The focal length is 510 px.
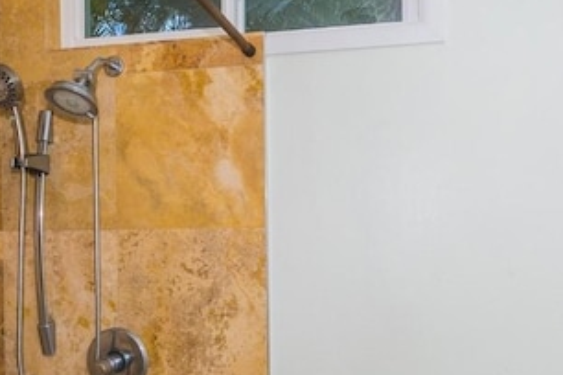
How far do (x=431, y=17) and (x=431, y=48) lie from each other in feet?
0.27

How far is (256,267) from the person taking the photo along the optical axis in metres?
1.45

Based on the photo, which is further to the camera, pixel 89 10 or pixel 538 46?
pixel 89 10

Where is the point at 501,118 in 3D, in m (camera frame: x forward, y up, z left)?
(1.33, 0.18, -0.59)

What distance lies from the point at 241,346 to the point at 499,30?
44.5 inches

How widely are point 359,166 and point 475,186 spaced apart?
0.32 m

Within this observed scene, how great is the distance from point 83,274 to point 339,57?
1.00 meters

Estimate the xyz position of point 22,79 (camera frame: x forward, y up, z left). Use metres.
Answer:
(1.69, 0.33, 0.81)

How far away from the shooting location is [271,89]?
1.51 meters

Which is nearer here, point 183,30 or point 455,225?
point 455,225

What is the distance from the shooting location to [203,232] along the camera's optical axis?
1490 mm

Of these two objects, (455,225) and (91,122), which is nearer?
(455,225)

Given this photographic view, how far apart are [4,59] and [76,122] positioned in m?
0.34

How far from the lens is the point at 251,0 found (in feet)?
5.36

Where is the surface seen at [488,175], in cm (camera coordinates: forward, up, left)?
(133, 3, -56)

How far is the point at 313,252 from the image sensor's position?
1.44 m

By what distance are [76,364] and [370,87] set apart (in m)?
1.21

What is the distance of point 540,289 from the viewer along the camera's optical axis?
4.18 feet

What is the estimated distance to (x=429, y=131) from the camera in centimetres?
138

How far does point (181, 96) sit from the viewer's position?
1543mm

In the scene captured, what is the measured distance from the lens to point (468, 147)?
4.43 ft
